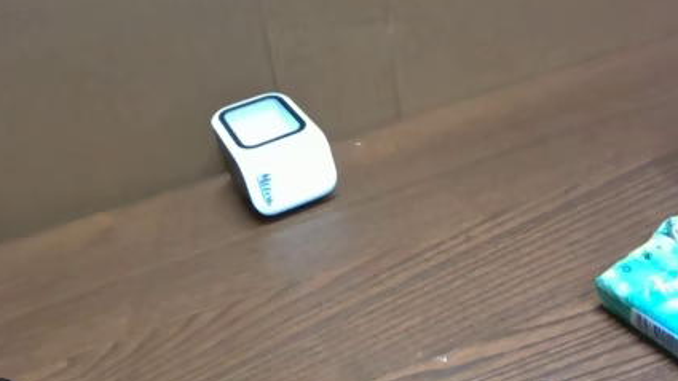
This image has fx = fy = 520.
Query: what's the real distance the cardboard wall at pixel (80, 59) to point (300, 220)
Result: Around 11.6 inches.
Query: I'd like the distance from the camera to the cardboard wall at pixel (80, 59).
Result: Around 20.8 inches.
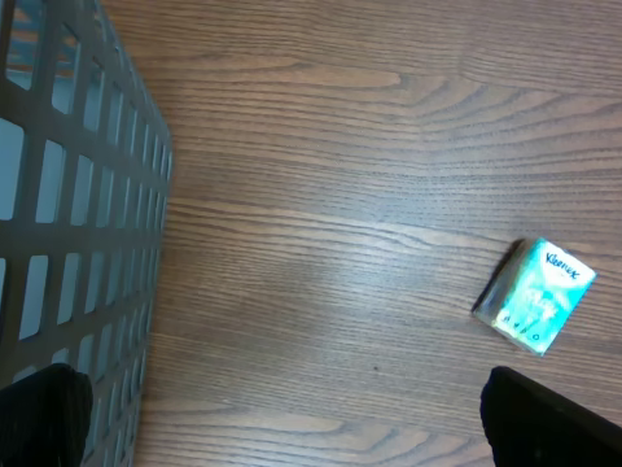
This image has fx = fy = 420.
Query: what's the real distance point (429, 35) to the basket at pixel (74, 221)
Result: Around 12.4 inches.
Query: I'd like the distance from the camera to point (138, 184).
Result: Around 9.2 inches.
